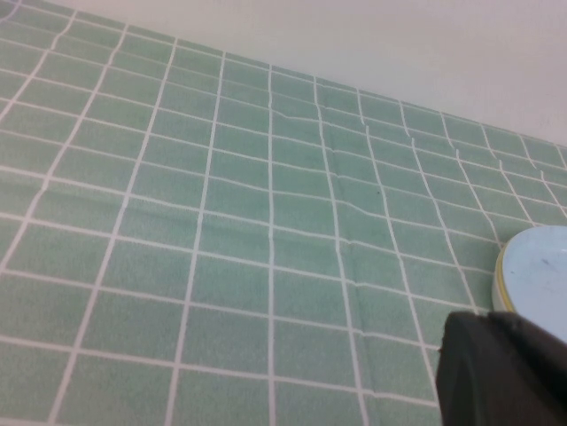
camera range to the surface at (477, 283) (inches): 15.5
distance from camera to the surface at (542, 371) (inches): 3.6
the surface at (249, 227) camera range (inches): 14.3
distance from camera to the surface at (232, 87) (inches): 20.3
camera range to the surface at (49, 370) (inches): 9.9
the surface at (395, 278)/the surface at (224, 335) farther from lens: surface at (395, 278)
